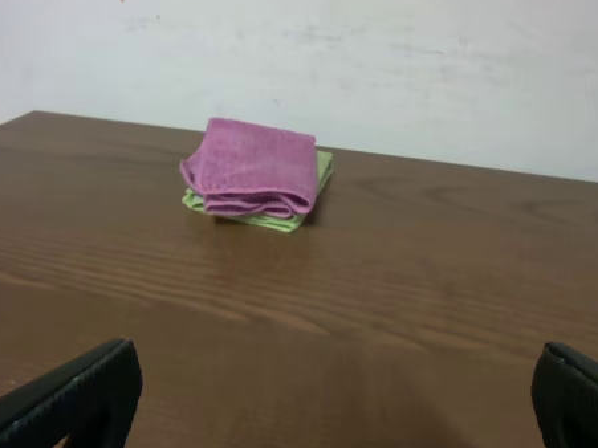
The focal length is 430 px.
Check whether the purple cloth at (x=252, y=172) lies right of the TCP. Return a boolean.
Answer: false
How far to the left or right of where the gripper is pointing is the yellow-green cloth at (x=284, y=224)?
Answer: I'd say 5.0 cm left.
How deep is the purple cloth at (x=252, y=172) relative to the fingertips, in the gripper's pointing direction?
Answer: 32.3 cm or so.
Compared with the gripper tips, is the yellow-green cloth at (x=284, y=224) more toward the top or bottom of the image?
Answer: The yellow-green cloth at (x=284, y=224) is nearer the top of the image than the gripper tips.
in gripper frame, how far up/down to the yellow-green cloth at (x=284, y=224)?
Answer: You'd move 13.2 cm down.
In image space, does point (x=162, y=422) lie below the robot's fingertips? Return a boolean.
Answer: True.
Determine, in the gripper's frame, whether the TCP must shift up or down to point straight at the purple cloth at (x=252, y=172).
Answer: It's down in the gripper's frame.
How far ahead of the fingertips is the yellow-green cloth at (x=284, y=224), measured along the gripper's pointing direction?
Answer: Around 31.7 cm forward.
